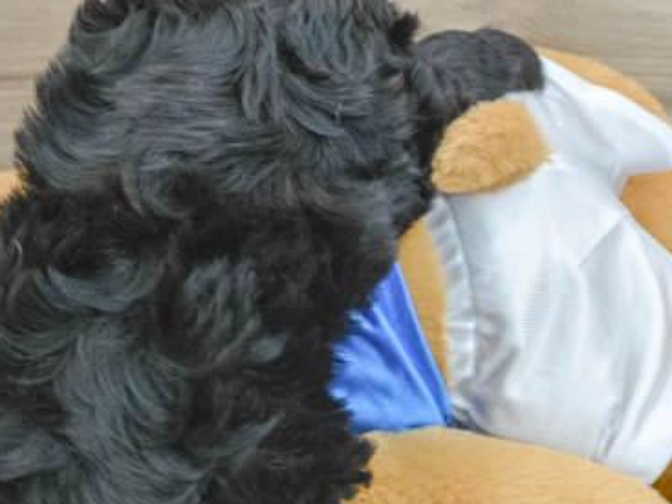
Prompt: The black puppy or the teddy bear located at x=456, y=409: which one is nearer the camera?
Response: The black puppy.

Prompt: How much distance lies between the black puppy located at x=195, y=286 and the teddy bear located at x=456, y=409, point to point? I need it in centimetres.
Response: 15.7cm.

